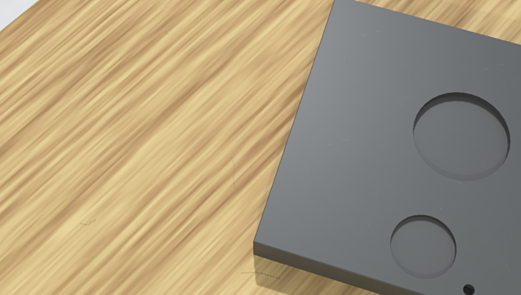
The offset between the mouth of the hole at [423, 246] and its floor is 3 millimeters.
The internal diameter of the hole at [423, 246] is 30 millimeters.
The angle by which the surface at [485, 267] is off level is 0 degrees.
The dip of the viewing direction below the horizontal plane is 67 degrees.
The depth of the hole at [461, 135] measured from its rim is 4 millimeters.
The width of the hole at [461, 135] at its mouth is 47 millimeters.
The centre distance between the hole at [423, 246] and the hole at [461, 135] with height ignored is 59 millimeters.
